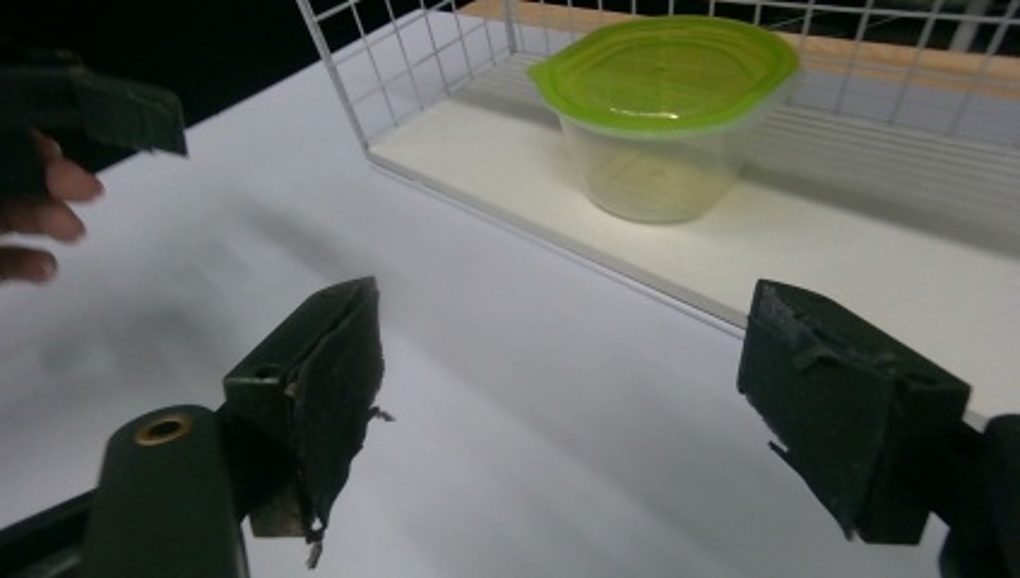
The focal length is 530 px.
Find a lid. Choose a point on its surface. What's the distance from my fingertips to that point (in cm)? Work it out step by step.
Where the fingertips would meet: pixel (550, 319), depth ~ 11.2 cm
Lid: pixel (667, 73), depth ~ 23.3 cm
Ahead = object depth - fingertip depth = 23.3 - 11.2 = 12.1 cm
Right of the fingertips ~ 6.2 cm
Down from the fingertips ~ -10.2 cm
Distance = sqrt(ahead**2 + right**2 + down**2) = sqrt(12.1**2 + 6.2**2 + (-10.2)**2) = 17.0 cm
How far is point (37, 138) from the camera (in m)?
0.203
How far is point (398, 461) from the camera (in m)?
0.204
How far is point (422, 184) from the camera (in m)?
0.326
